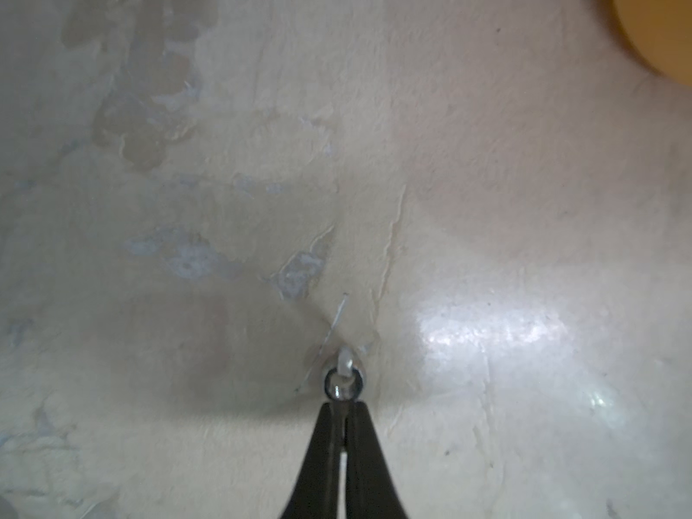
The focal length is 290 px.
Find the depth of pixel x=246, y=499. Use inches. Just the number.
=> 4.6
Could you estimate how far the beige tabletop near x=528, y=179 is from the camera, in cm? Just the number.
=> 9.1
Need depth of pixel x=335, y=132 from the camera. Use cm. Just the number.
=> 9.0
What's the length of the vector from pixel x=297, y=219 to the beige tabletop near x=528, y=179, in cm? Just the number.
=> 7.5
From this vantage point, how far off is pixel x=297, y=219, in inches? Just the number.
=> 3.8
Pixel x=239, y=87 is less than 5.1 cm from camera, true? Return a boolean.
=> false
